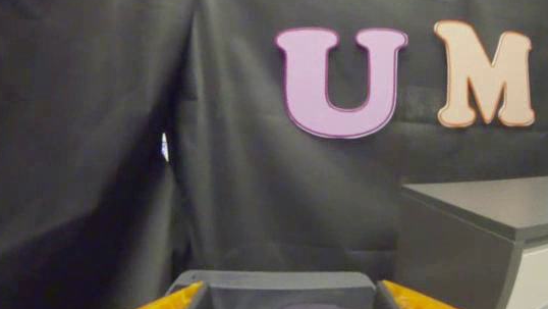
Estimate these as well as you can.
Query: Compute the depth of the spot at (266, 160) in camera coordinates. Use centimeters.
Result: Around 69.4 cm.
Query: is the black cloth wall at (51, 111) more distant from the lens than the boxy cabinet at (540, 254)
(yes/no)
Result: Yes.
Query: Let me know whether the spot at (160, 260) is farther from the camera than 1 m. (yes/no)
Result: No.
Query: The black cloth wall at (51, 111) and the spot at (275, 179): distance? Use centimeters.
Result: Roughly 46.2 cm.
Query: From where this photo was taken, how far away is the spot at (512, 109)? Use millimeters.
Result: Roughly 678 mm.
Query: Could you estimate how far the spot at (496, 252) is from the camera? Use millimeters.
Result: That's 250 mm.
